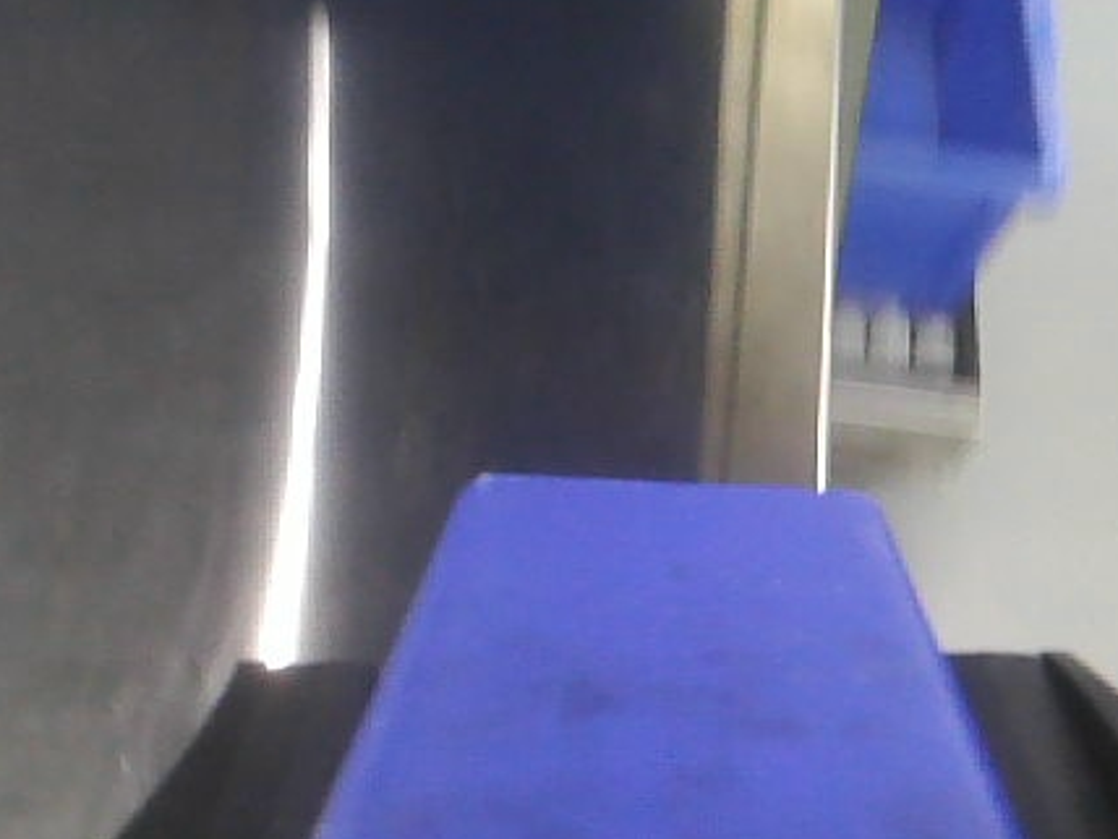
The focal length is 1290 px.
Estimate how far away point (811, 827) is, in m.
0.08
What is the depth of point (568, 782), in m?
0.08
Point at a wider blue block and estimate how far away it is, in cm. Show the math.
Pixel: (664, 808)
Opposite edges: (343, 771), (988, 771)
Apparent size = 988 - 343 = 645 px
Actual size: about 4.0 cm
Depth = focal length * actual size / apparent size = 1290 * 4.0 / 645 = 8.0 cm
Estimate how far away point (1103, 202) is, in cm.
126.9
